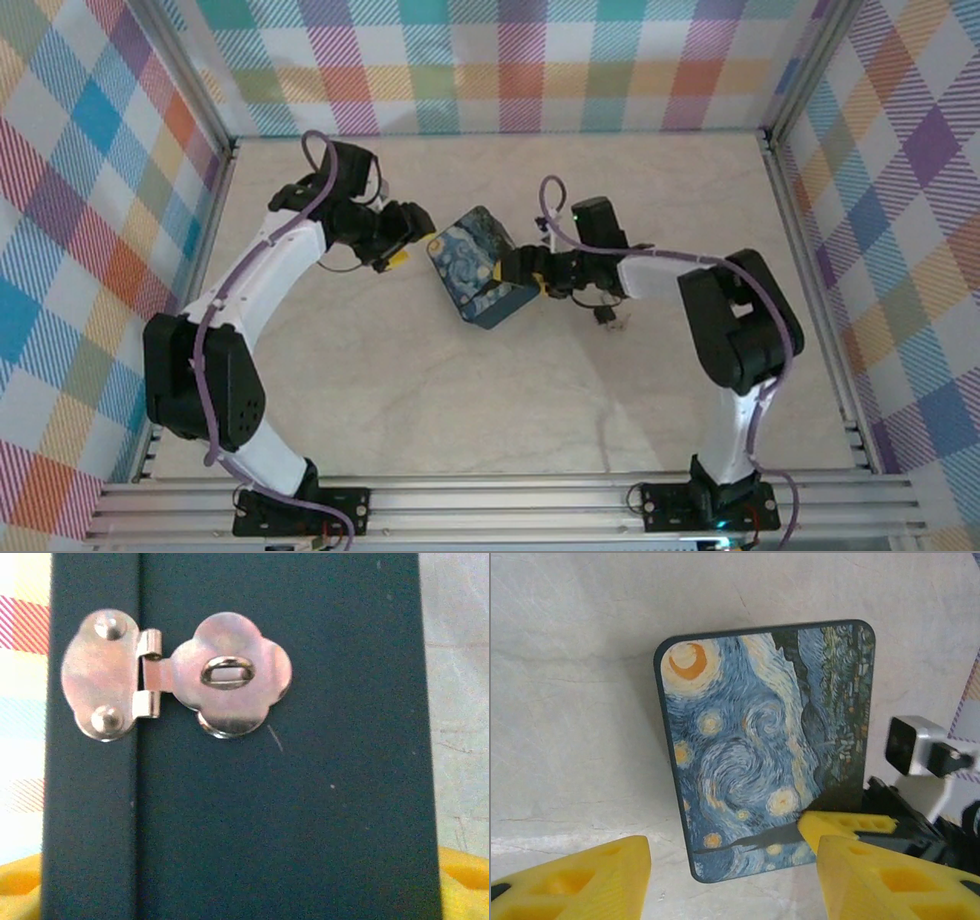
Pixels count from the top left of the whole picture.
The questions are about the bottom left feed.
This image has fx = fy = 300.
The gripper is lined up with the silver hasp at [230, 676] once it moves 4mm left and 57mm up.
The camera sees the silver hasp at [230, 676] at a depth of 60mm.
